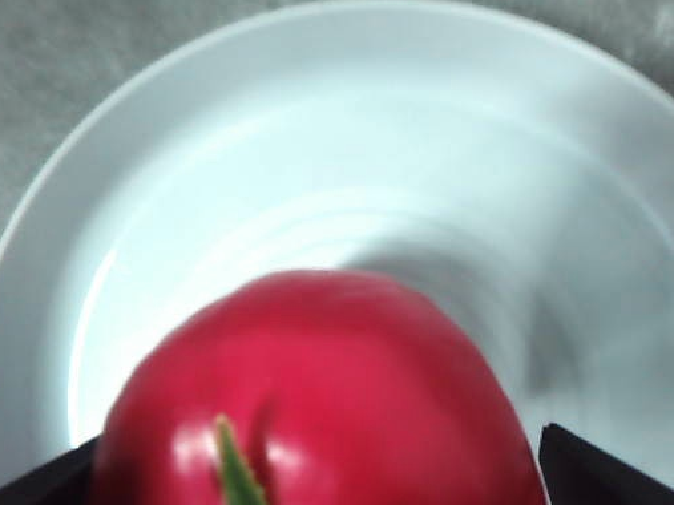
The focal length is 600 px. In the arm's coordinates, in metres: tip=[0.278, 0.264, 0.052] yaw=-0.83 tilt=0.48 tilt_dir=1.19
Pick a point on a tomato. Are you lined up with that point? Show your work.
Tomato: pixel (323, 423)
Where the gripper would land: (338, 445)
Gap right in the image ≈ 0.008 m (measured in the arm's xy plane; from this camera angle, the point appears left of the landing spot)
Gap up in the image ≈ 0.012 m
Image right, in the arm's axes = (cos(yaw), sin(yaw)) = (cos(-0.83), sin(-0.83)) = (0.675, -0.738)
Image up, in the arm's axes = (-sin(yaw), cos(yaw)) = (0.738, 0.675)
Move = gap right * image right + gap up * image up = 0.008 * (0.675, -0.738) + 0.012 * (0.738, 0.675) = (0.014, 0.002) m
Target = tip + move = (0.278, 0.264) + (0.014, 0.002) = (0.292, 0.266) m
Distance to move = sqrt(0.014^2 + 0.002^2) = 0.014 m
Lined up (within 0.02 m)? 0.014 < 0.02, so yes
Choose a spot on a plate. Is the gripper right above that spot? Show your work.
Plate: pixel (29, 316)
Where the gripper would land: (338, 445)
Gap right in the image ≈ -0.081 m
Gap up in the image ≈ 0.027 m
Image right, in the arm's axes = (cos(yaw), sin(yaw)) = (cos(-0.83), sin(-0.83)) = (0.675, -0.738)
Image up, in the arm's axes = (-sin(yaw), cos(yaw)) = (0.738, 0.675)
Move = gap right * image right + gap up * image up = -0.081 * (0.675, -0.738) + 0.027 * (0.738, 0.675) = (-0.035, 0.078) m
Target = tip + move = (0.278, 0.264) + (-0.035, 0.078) = (0.243, 0.342) m
Distance to move = sqrt((-0.035)^2 + 0.078^2) = 0.085 m
Lined up (within 0.02 m)? 0.085 >= 0.02, so no
